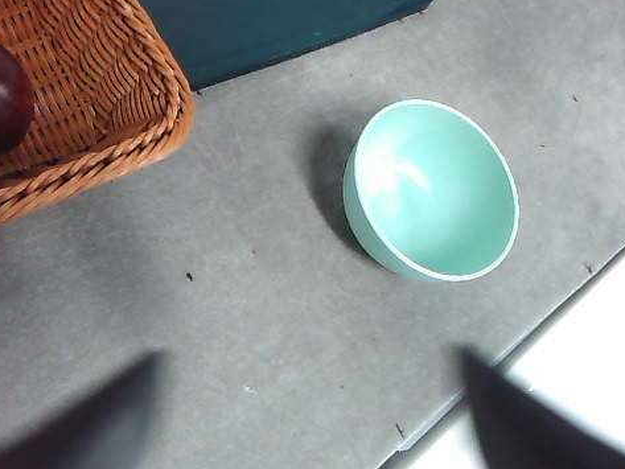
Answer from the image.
Between the spot at column 481, row 374 and the spot at column 453, row 296, the lens is nearest to the spot at column 481, row 374.
Seen from the camera, the spot at column 345, row 455 lies at a depth of 353 millimetres.
The spot at column 208, row 366 is at a depth of 336 millimetres.
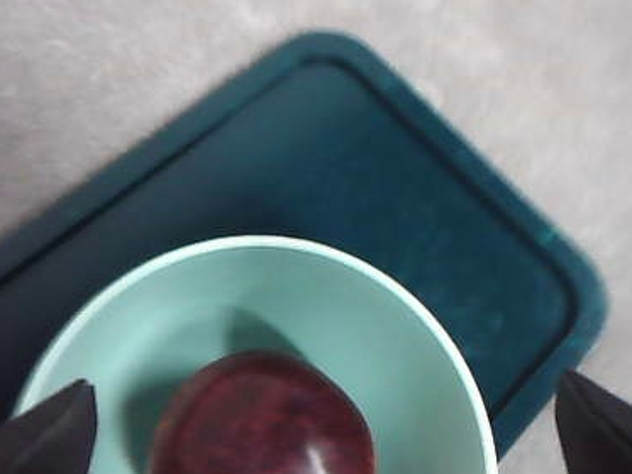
Between the spot at column 448, row 464 and the spot at column 419, row 83, the lens is nearest to the spot at column 448, row 464.
Seen from the camera, the plum at column 261, row 468 lies at a depth of 198 millimetres.
The spot at column 448, row 418 is at a depth of 222 millimetres.
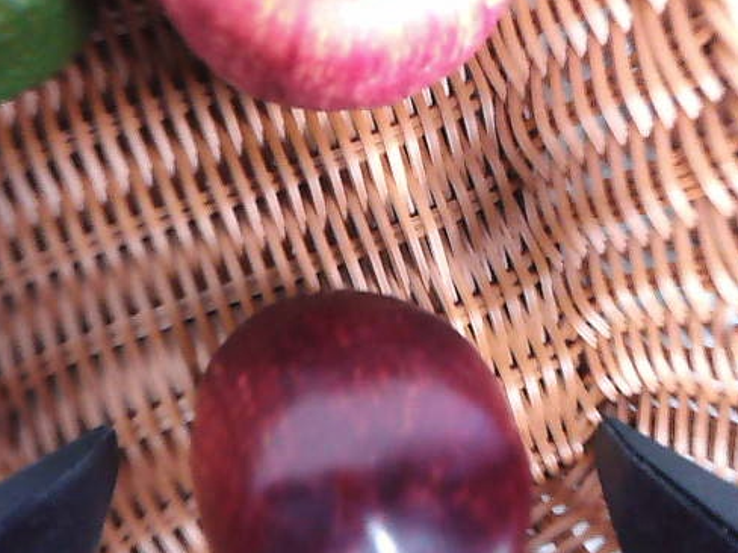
Between the plum at column 363, row 464 and the spot at column 353, row 213, the lens is nearest to the plum at column 363, row 464.
Seen from the camera, the spot at column 663, row 111 lies at a depth of 135 millimetres.
The spot at column 93, row 352 is at a depth of 155 millimetres.
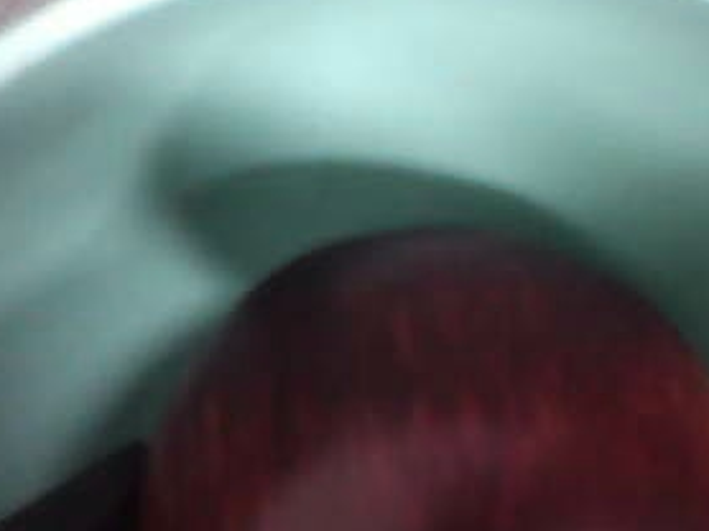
Between the spot at column 666, row 259 and the plum at column 462, row 524, the lens is nearest to the plum at column 462, row 524.
Seen from the camera, the spot at column 223, row 192 lies at a depth of 135 millimetres.
The spot at column 87, row 340 is at a depth of 136 millimetres.
